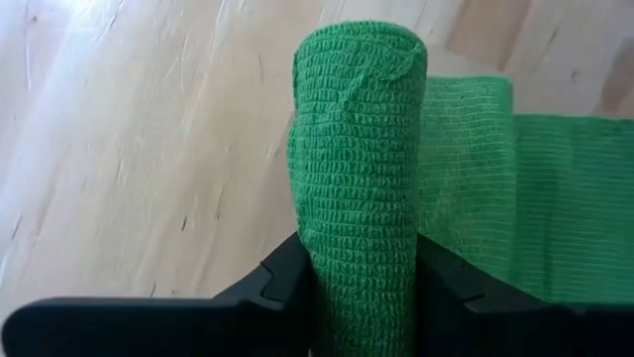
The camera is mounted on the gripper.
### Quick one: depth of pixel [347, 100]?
8.0cm

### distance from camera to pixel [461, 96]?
14.2cm

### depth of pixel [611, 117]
15.2cm

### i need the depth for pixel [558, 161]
14.3cm

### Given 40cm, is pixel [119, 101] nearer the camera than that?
Yes

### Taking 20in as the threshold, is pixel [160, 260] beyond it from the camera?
No

